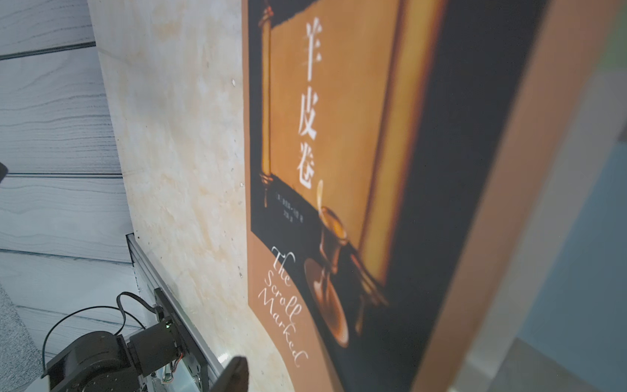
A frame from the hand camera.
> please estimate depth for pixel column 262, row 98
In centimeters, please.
Approximately 12.7 centimeters.
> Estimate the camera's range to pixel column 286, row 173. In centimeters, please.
Around 12.2 centimeters.
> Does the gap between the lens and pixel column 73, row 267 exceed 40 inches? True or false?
False.
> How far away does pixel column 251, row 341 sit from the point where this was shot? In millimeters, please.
That's 226 millimeters.
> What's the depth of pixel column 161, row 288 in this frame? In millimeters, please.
About 431 millimeters.
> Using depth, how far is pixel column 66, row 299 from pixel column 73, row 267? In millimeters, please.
Best guess: 74 millimeters.
